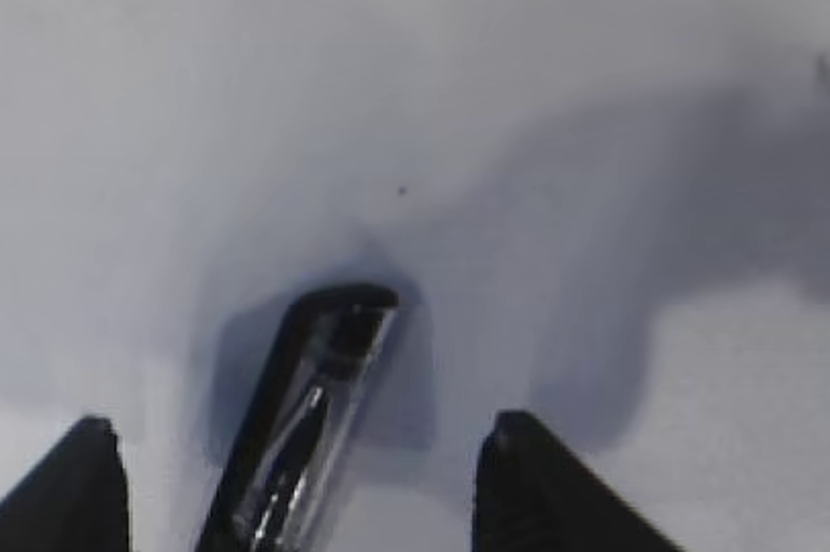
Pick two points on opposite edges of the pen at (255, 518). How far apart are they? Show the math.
Actual span ≈ 1.3 cm
Edges: (214, 502), (305, 538)
Span in pixels = √((305 - 214)² + (538 - 502)²) = 98 px
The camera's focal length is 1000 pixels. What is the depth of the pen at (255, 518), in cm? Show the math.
Distance = focal length · actual span / span in pixels = 1000 · 1.3 / 98 = 13.3 cm
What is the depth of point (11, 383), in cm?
13.7
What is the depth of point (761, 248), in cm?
12.2
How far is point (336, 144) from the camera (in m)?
0.125
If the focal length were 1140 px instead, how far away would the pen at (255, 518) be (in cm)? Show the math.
Distance = focal length · actual span / span in pixels = 1140 · 1.3 / 98 = 15.1 cm
